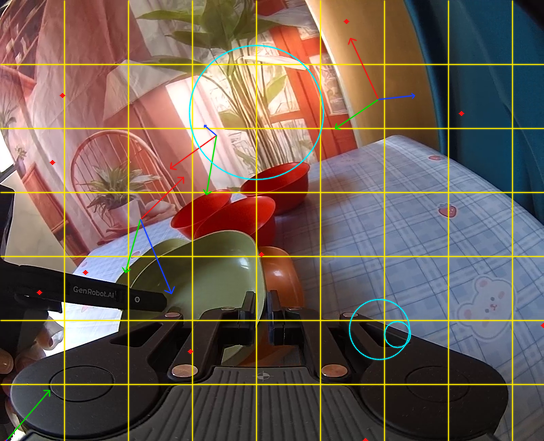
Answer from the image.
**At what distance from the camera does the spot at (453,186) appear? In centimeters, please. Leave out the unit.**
27.0

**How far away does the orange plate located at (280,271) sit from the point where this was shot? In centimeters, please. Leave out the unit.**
21.2

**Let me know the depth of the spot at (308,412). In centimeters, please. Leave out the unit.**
4.3

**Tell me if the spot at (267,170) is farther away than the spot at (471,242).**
Yes.

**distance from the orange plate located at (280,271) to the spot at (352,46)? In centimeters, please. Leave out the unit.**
61.3

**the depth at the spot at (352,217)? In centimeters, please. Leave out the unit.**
31.6

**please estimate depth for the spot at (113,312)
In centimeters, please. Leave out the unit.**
35.4

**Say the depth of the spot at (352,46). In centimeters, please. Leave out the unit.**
47.4

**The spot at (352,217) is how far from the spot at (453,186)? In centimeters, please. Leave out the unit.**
15.9

